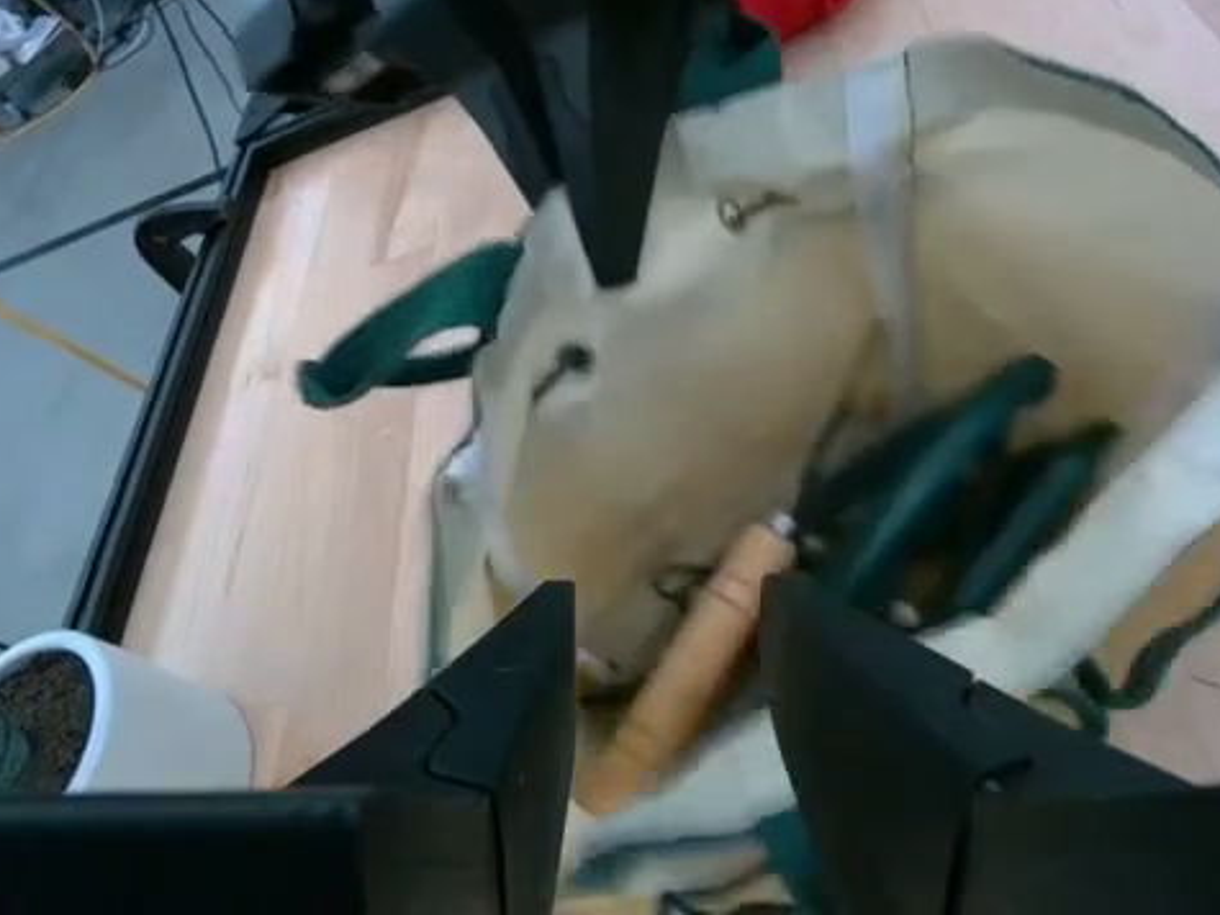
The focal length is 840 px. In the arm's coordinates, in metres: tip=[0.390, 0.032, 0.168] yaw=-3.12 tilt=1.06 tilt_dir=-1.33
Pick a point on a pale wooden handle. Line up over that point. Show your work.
Pale wooden handle: pixel (725, 607)
Going straight down, the gripper lands at: (847, 877)
Offset right in the image ≈ -0.014 m
Offset up in the image ≈ 0.057 m
Image right, in the arm's axes = (cos(yaw), sin(yaw)) = (cos(-3.12), sin(-3.12)) = (-1.000, -0.022)
Image up, in the arm's axes = (-sin(yaw), cos(yaw)) = (0.022, -1.000)
Move = offset right * image right + offset up * image up = -0.014 * (-1.000, -0.022) + 0.057 * (0.022, -1.000) = (0.015, -0.057) m
New position = tip + move = (0.390, 0.032) + (0.015, -0.057) = (0.405, -0.025) m
Distance to move = sqrt(0.015^2 + (-0.057)^2) = 0.059 m
Lined up already (within 0.02 m)? 0.059 >= 0.02, so no
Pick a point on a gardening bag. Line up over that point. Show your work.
Gardening bag: pixel (910, 168)
Going straight down, the gripper lands at: (847, 877)
Offset right in the image ≈ 0.059 m
Offset up in the image ≈ 0.127 m
Image right, in the arm's axes = (cos(yaw), sin(yaw)) = (cos(-3.12), sin(-3.12)) = (-1.000, -0.022)
Image up, in the arm's axes = (-sin(yaw), cos(yaw)) = (0.022, -1.000)
Move = offset right * image right + offset up * image up = 0.059 * (-1.000, -0.022) + 0.127 * (0.022, -1.000) = (-0.056, -0.128) m
New position = tip + move = (0.390, 0.032) + (-0.056, -0.128) = (0.334, -0.096) m
Distance to move = sqrt((-0.056)^2 + (-0.128)^2) = 0.140 m
Lined up already (within 0.02 m)? 0.140 >= 0.02, so no
